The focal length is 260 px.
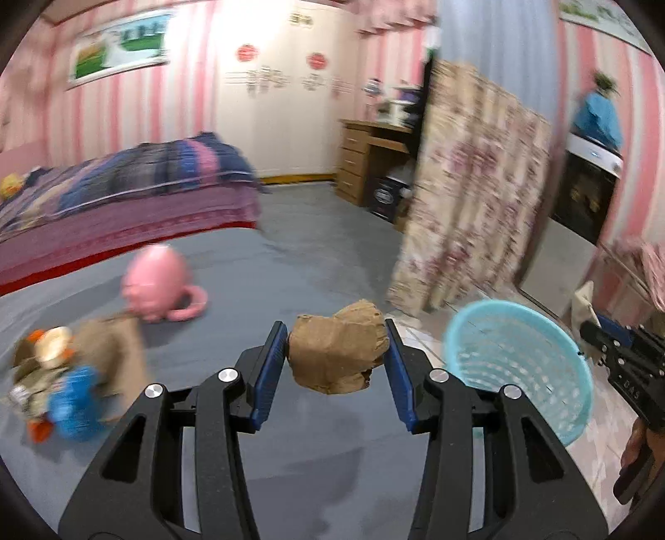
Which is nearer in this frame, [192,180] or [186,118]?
[192,180]

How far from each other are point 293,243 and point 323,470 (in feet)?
4.565

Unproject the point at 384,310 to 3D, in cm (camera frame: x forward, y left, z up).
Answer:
(106.1, -22.0, -19.8)

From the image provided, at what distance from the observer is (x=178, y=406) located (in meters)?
0.062

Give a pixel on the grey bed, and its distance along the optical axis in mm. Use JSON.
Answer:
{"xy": [258, 449], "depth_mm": 156}

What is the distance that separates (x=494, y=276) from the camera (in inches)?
43.50

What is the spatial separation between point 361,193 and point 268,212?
0.776m

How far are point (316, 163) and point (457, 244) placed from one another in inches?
85.49

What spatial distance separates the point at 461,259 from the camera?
0.925 metres

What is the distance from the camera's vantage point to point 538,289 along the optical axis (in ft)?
3.743

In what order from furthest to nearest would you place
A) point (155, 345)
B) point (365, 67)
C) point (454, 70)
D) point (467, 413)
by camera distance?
point (365, 67) → point (454, 70) → point (155, 345) → point (467, 413)

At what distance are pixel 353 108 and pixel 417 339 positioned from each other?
8.540 feet

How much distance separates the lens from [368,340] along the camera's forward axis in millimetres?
95

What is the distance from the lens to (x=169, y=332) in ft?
0.784

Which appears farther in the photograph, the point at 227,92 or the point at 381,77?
the point at 381,77

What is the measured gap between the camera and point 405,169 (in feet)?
5.994

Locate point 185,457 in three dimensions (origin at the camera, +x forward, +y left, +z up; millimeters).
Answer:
(133, 115, -152)

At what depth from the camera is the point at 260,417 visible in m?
0.066

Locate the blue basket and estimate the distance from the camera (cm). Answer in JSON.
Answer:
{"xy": [520, 366], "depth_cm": 33.1}

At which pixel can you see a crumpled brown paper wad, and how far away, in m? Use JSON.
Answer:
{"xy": [338, 353], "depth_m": 0.096}
